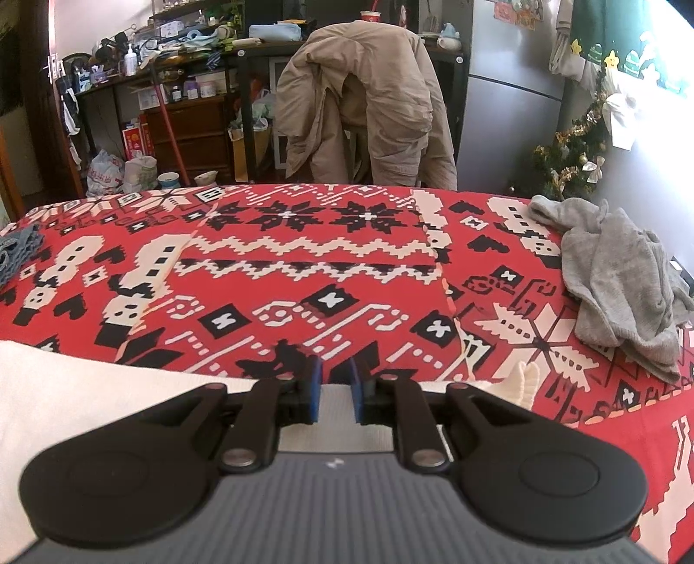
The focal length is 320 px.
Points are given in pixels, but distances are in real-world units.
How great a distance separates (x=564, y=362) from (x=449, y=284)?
0.106m

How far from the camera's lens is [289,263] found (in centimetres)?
25.5

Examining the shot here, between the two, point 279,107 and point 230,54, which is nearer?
point 279,107

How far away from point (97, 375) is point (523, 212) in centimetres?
43.9

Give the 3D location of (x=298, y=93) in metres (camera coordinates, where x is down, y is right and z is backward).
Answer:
(-0.574, -0.105, -0.835)

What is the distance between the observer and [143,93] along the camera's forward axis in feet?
4.225

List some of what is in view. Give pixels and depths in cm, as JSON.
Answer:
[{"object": "grey fridge", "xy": [507, 100], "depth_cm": 109.3}, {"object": "red patterned cover", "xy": [312, 269], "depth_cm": 24.9}]

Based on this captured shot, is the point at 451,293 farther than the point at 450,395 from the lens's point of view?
Yes

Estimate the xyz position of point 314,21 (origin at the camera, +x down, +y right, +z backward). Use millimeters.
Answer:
(-1237, -92, -1120)

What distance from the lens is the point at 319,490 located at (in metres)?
0.047

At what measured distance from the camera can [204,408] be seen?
7.3 centimetres

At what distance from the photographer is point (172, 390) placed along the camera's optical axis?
155 mm

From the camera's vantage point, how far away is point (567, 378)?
6.40 inches

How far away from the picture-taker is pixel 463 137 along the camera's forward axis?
1236 millimetres

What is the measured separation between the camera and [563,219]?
28.8 cm

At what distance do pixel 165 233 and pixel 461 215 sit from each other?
0.310 metres

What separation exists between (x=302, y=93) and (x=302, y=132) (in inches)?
5.27

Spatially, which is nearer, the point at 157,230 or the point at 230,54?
the point at 157,230
